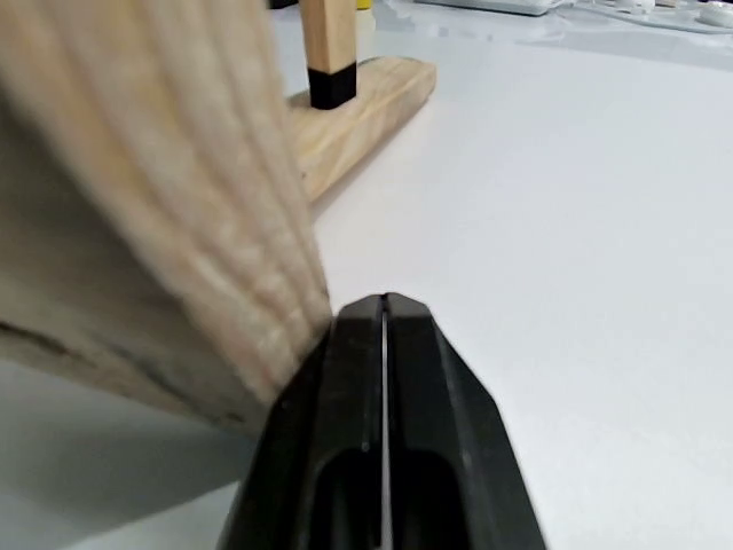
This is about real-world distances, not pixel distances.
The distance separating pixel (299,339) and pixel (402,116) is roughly 6.9 inches.
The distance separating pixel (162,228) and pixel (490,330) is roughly 3.6 inches.
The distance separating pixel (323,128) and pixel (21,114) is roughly 4.9 inches.
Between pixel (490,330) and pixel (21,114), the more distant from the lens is pixel (490,330).
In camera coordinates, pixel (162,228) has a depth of 1.8 inches.
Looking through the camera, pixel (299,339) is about 2.9 inches away.
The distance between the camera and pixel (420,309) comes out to 3.3 inches.
